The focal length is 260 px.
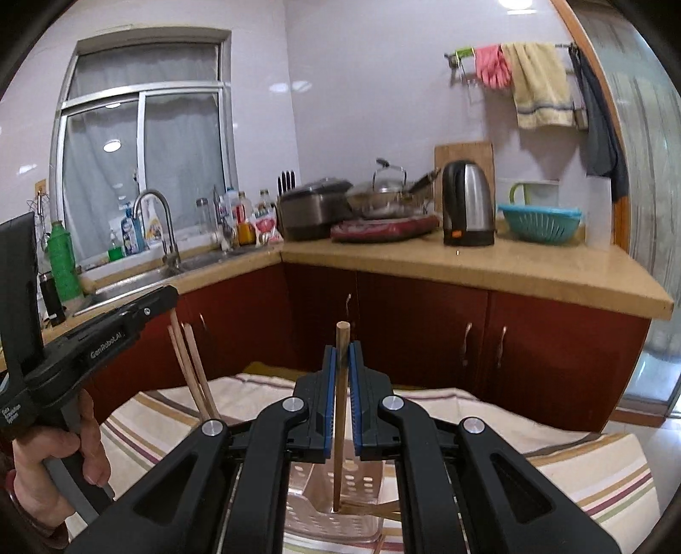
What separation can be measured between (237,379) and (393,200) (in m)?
0.69

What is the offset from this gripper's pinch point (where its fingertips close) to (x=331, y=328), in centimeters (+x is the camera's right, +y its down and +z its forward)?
(-3.4, 9.9, 73.2)

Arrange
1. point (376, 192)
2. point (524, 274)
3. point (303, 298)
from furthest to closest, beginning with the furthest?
point (303, 298), point (376, 192), point (524, 274)

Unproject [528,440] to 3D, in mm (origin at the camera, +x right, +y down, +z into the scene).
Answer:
(299, 243, 284)

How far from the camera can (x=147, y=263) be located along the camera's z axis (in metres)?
1.02

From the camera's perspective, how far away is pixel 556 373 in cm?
37.7

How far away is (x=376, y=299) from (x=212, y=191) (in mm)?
1272

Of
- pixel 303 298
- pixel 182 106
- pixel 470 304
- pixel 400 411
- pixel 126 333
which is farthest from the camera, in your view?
pixel 182 106

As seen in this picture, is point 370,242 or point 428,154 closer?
point 370,242

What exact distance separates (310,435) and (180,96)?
74.79 inches

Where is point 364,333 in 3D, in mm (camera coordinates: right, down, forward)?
(68, 132, 750)

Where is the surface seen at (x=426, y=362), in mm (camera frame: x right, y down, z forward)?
(212, 184, 609)

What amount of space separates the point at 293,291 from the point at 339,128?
965mm

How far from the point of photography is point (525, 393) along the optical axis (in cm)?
43.8

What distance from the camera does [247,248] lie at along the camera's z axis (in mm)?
1116

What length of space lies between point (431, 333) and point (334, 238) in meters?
0.49

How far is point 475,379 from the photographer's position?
51.9cm

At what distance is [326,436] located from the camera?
2.70 inches

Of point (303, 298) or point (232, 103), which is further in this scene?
point (232, 103)

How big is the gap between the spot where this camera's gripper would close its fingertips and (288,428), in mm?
62

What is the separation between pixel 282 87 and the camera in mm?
1370

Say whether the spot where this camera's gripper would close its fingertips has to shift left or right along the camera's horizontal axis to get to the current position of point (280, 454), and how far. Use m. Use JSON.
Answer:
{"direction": "left", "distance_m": 0.017}

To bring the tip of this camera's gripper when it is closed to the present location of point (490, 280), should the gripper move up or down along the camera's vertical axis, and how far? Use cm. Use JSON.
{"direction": "up", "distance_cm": 5.0}

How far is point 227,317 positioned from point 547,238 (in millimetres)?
1028

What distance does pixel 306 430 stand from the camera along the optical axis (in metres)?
0.07

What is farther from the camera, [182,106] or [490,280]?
[182,106]

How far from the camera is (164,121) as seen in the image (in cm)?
106.3
